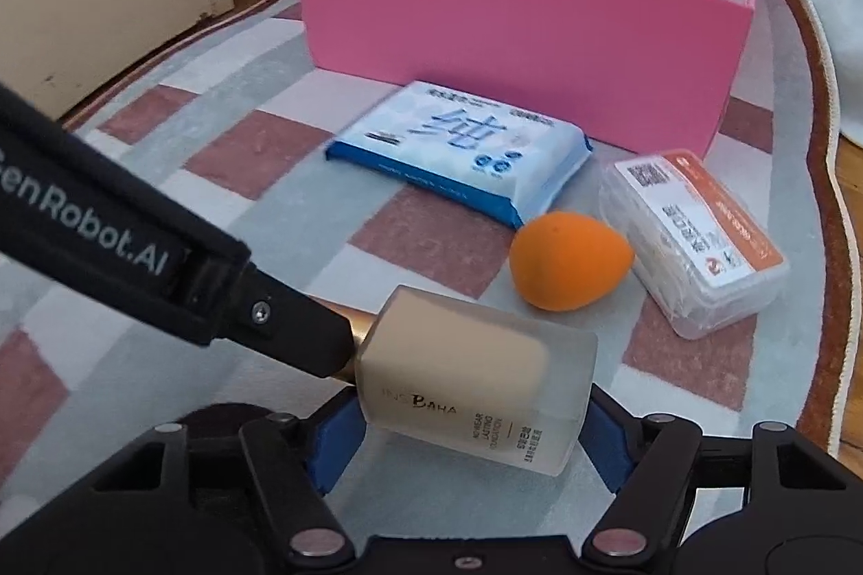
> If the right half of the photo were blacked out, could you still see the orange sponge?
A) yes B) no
B) no
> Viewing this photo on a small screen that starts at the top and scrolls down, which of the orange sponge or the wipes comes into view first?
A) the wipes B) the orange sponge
A) the wipes
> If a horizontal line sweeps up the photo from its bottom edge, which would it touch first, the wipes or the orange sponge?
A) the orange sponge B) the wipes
A) the orange sponge
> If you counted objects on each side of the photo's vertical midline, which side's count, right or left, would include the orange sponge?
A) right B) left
A) right
